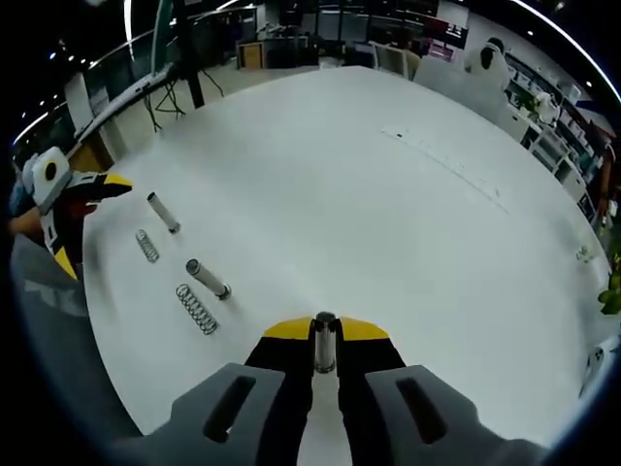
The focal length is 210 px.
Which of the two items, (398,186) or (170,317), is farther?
(398,186)

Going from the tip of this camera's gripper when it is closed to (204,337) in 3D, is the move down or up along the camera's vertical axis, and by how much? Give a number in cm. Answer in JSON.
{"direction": "down", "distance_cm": 3.2}

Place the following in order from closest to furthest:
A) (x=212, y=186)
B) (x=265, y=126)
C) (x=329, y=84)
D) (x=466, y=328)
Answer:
(x=466, y=328) < (x=212, y=186) < (x=265, y=126) < (x=329, y=84)

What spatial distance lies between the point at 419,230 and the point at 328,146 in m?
0.186

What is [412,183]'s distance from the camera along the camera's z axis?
0.852 feet

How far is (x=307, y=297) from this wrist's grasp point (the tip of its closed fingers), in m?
0.047

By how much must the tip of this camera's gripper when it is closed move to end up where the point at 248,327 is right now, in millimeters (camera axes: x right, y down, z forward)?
(-62, 20, 26)

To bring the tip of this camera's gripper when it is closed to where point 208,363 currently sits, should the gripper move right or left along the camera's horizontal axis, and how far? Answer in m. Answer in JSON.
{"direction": "left", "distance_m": 0.098}

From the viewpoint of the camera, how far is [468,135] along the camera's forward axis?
40.0 centimetres

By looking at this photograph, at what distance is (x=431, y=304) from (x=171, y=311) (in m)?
0.251

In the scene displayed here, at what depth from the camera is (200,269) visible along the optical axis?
124 mm

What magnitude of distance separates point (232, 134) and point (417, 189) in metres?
0.326

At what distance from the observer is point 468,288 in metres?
0.171

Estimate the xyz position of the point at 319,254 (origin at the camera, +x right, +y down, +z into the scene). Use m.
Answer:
(0.001, 0.023, 0.194)

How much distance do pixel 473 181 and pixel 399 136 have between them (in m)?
0.162

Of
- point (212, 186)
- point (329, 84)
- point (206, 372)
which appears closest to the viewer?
point (206, 372)

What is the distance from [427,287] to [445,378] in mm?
94

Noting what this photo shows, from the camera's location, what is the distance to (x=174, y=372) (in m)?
0.117

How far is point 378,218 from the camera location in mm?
221

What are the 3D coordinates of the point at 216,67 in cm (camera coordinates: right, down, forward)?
(-267.2, -426.9, 364.1)

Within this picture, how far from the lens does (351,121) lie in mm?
359

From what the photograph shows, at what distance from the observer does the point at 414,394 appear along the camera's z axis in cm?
4.2

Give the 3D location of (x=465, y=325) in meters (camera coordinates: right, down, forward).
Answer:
(0.145, 0.095, 0.149)

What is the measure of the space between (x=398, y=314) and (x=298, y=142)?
10.96 inches

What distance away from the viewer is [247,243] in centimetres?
19.9

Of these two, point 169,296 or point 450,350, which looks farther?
point 169,296

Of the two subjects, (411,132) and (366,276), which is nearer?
(366,276)
